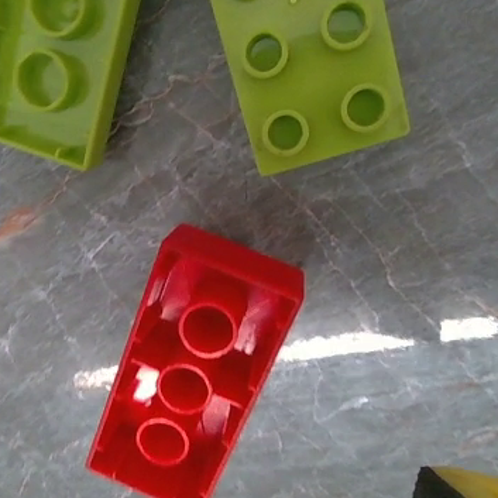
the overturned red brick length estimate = 66 mm.
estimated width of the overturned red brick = 31 mm.
